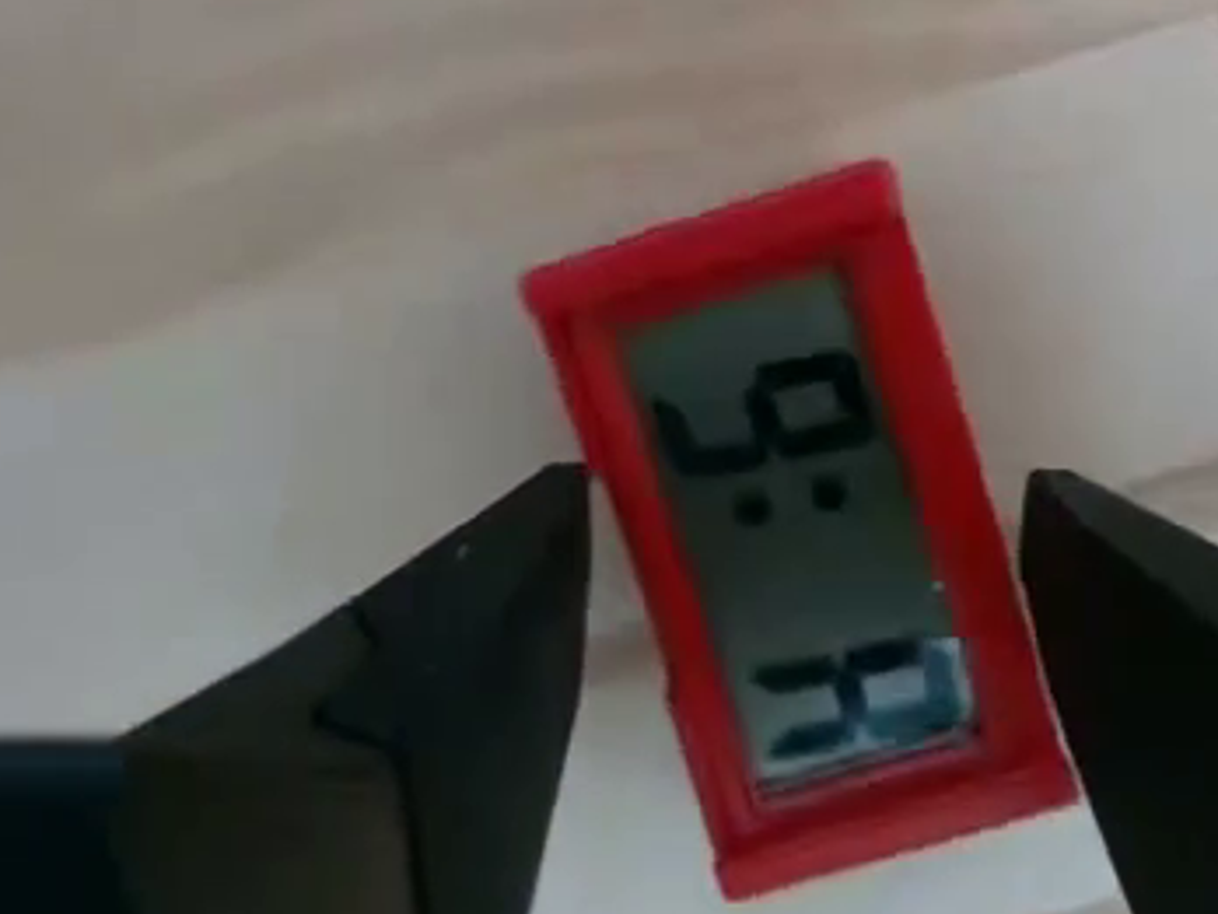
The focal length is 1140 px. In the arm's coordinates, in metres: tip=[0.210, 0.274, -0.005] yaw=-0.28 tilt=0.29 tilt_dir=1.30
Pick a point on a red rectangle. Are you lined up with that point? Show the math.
Red rectangle: pixel (803, 509)
Where the gripper would land: (809, 515)
Gap right in the image ≈ -0.002 m
Gap up in the image ≈ 0.003 m
Image right, in the arm's axes = (cos(yaw), sin(yaw)) = (cos(-0.28), sin(-0.28)) = (0.961, -0.276)
Image up, in the arm's axes = (-sin(yaw), cos(yaw)) = (0.276, 0.961)
Move = gap right × image right + gap up × image up = -0.002 × (0.961, -0.276) + 0.003 × (0.276, 0.961) = (-0.001, 0.003) m
New position = tip + move = (0.210, 0.274) + (-0.001, 0.003) = (0.209, 0.277) m
Length of the move = √((-0.001)² + 0.003²) = 0.003 m
Lined up (within 0.02 m)? 0.003 < 0.02, so yes
